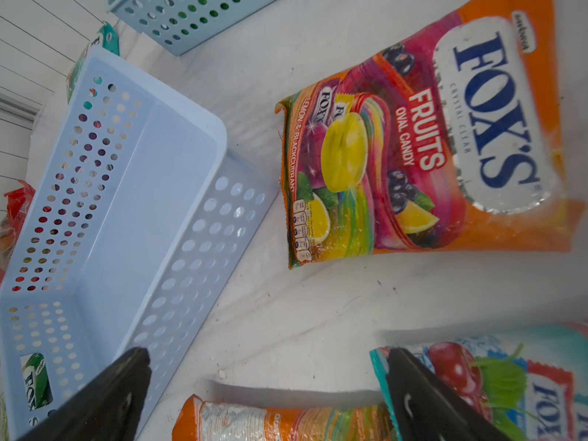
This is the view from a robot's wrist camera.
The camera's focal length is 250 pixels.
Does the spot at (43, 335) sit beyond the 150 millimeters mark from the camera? Yes.
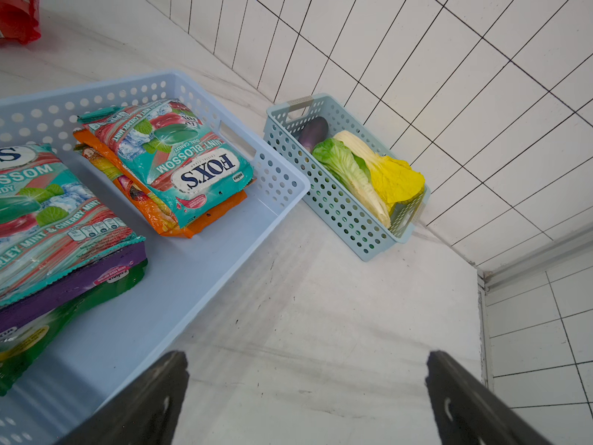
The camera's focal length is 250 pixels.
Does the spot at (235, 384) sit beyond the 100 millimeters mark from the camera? Yes.
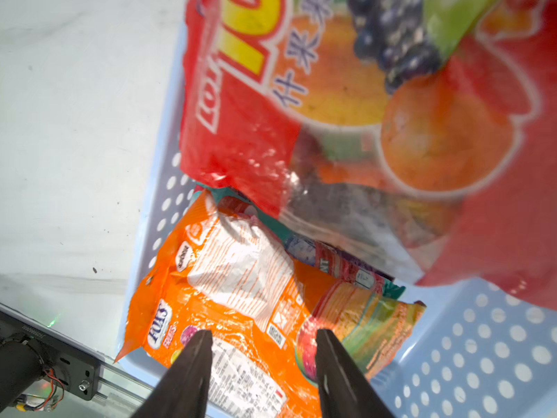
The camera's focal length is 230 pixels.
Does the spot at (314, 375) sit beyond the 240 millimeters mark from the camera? No.
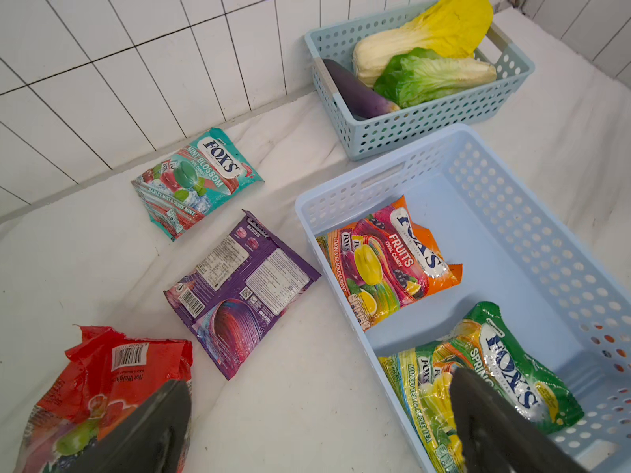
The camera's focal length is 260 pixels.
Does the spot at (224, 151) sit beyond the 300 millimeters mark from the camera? Yes.
